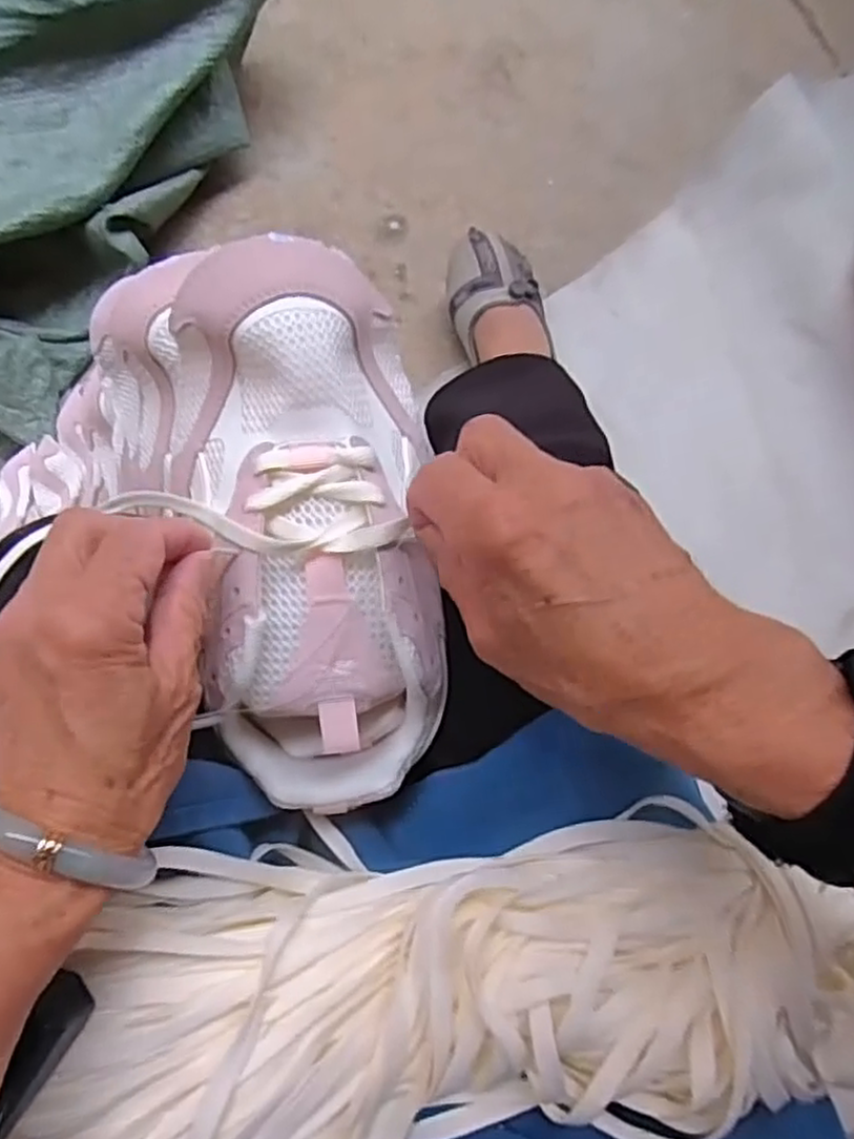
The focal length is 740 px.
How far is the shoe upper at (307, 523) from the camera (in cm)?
31.5
